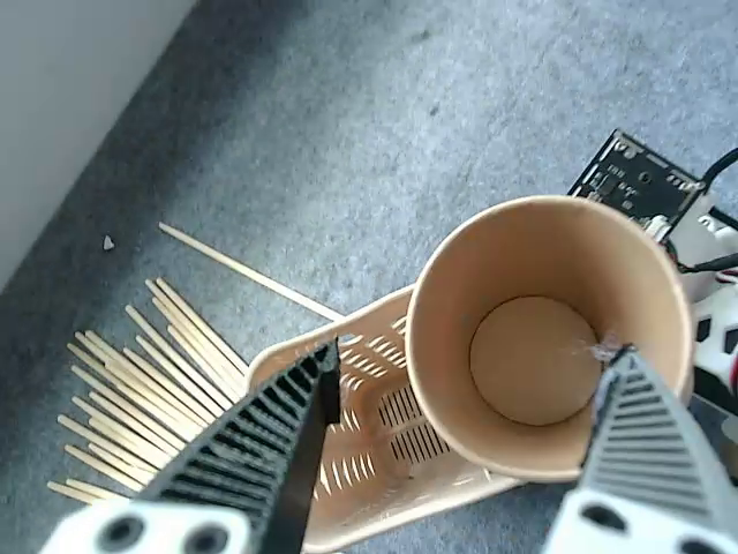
- which is nearer, the point at (x=534, y=25) or the point at (x=655, y=391)
= point at (x=655, y=391)
- Which object lies further away from the lens, the point at (x=268, y=432) or the point at (x=401, y=61)?
= point at (x=401, y=61)
- Let me check the distance from the point at (x=534, y=25) to the point at (x=401, y=61). Answer in inches. Roughly is fine.
= 4
- Give me the depth of the point at (x=166, y=130). Answer in inches. Roughly is fine.
= 18
